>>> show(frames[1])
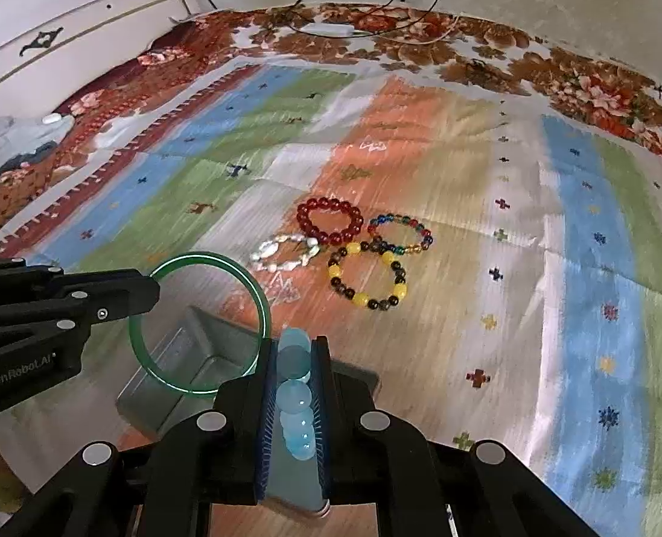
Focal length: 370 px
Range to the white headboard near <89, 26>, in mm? 714 millimeters
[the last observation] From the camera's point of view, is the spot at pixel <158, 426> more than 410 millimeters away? no
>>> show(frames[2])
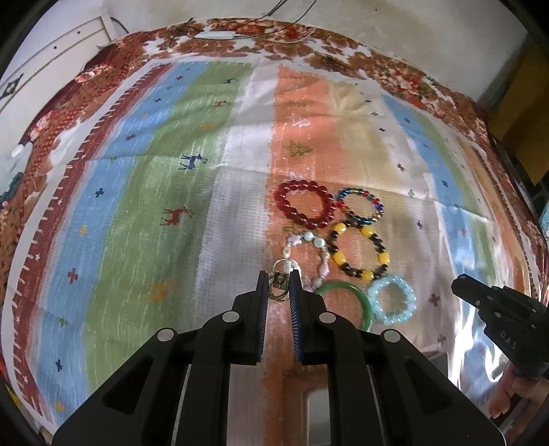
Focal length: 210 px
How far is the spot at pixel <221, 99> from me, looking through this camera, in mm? 328 millimeters
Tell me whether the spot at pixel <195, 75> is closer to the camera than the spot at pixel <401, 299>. no
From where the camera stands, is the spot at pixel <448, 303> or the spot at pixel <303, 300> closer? the spot at pixel <303, 300>
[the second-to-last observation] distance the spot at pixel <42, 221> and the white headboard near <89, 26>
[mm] 745 millimeters
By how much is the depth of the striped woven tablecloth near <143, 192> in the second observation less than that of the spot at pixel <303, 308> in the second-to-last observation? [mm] 107 millimeters
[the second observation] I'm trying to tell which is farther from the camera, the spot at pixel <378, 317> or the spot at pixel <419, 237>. the spot at pixel <419, 237>
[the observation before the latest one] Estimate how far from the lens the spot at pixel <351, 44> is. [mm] 800 millimeters
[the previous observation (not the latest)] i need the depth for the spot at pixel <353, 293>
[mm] 326 millimeters
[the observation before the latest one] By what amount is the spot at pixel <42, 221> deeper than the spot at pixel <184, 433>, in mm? 335 millimeters
